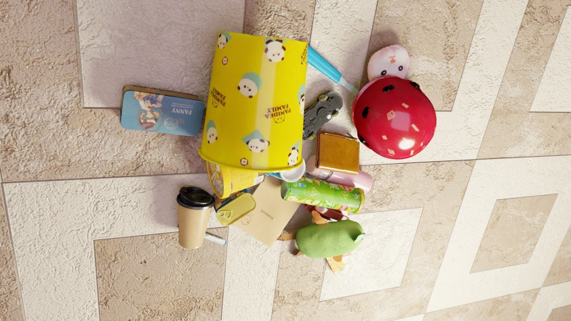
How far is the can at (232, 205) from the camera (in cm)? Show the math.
Opposite edges: (216, 216), (253, 197)
True size across the line of sight ≈ 10.6 cm
Apparent size = √((253 - 216)² + (216 - 197)²) = 42 px
Focal length ≈ 410 px
Distance from the camera = focal length × true size / apparent size = 410 × 10.6 / 42 = 103.5 cm
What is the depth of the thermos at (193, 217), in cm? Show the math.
Opposite edges: (199, 187), (182, 246)
True size across the line of sight ≈ 15.1 cm
Apparent size = √((199 - 182)² + (246 - 187)²) = 61 px
Distance from the camera = focal length × true size / apparent size = 410 × 15.1 / 61 = 101.5 cm
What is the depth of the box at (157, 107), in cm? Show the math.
Opposite edges: (120, 107), (203, 116)
True size across the line of sight ≈ 18.1 cm
Apparent size = √((203 - 120)² + (116 - 107)²) = 83 px
Distance from the camera = focal length × true size / apparent size = 410 × 18.1 / 83 = 89.4 cm
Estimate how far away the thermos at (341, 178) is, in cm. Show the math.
Opposite edges: (306, 163), (371, 185)
True size across the line of sight ≈ 19.3 cm
Apparent size = √((371 - 306)² + (185 - 163)²) = 69 px
Distance from the camera = focal length × true size / apparent size = 410 × 19.3 / 69 = 114.7 cm
